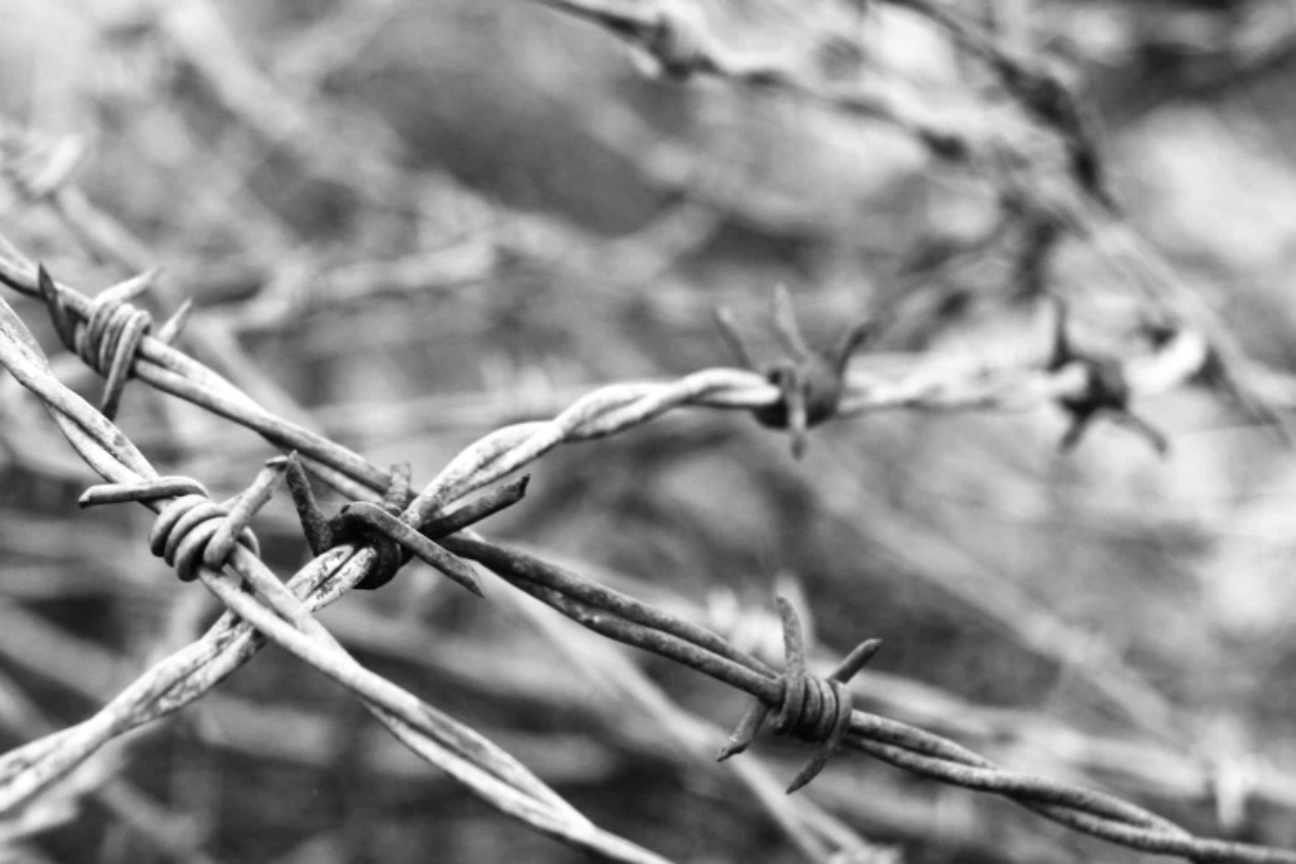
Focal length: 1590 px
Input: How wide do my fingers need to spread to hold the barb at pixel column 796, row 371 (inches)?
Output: 1.1
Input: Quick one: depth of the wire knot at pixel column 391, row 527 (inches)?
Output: 9.1
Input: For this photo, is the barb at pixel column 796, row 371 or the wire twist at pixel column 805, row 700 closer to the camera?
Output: wire twist
